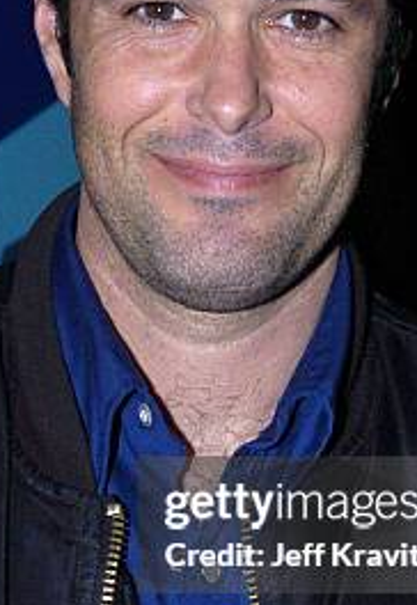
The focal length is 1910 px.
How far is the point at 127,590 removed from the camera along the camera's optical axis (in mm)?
1172

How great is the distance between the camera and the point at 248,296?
1271 mm

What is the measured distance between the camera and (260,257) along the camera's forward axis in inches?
50.0

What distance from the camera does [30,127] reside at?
1723mm

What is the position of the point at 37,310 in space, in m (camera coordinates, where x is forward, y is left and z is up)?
(1.26, 0.11, -0.01)

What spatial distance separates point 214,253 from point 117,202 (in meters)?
0.07

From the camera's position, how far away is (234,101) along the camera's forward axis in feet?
4.06

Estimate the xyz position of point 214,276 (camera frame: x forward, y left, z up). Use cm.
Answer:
(126, 0, 2)

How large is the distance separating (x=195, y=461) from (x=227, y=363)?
0.08 m

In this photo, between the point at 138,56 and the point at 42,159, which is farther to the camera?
the point at 42,159

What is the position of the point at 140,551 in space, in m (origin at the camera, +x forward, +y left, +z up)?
(1.22, 0.04, -0.16)

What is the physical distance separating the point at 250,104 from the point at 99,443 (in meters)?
0.24

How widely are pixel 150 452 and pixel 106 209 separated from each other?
0.16 metres

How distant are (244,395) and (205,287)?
3.9 inches

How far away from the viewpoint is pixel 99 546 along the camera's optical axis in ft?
3.81

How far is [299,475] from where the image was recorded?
4.13 ft

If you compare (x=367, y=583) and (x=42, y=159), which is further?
(x=42, y=159)

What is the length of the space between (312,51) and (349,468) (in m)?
0.28

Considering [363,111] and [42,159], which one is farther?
[42,159]

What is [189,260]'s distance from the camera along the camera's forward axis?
1.26 metres

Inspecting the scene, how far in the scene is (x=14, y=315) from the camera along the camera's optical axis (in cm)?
126
